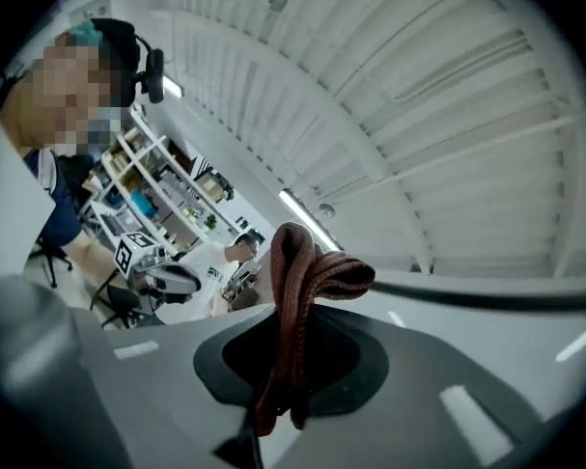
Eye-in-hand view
Pixel (351, 222) has a depth from the camera of 1.96 m.
In terms of distance to the camera, between pixel (332, 234) and pixel (387, 197) the larger belongs to pixel (332, 234).
In camera coordinates, pixel (353, 185) has a depth of 1.51 m.
Looking through the camera, pixel (412, 146) is about 0.82 m away.
